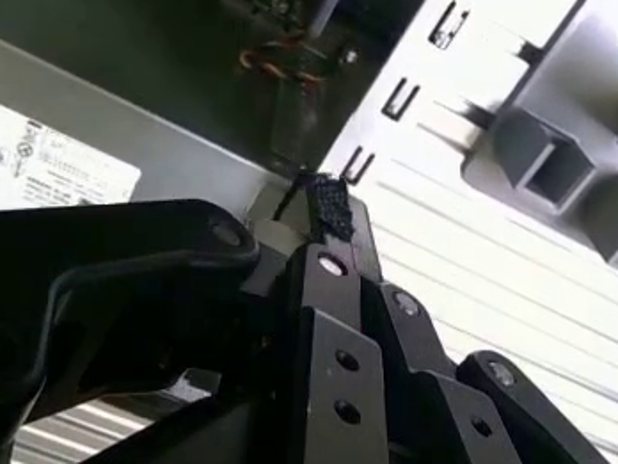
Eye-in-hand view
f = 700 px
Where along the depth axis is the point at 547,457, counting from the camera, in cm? 10.2 cm
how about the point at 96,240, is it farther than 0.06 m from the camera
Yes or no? Yes
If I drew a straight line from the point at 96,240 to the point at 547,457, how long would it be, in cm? 7.1 cm
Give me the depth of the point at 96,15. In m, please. 0.244 m
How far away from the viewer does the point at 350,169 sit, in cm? 19.6 cm
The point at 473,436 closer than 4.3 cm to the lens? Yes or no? No
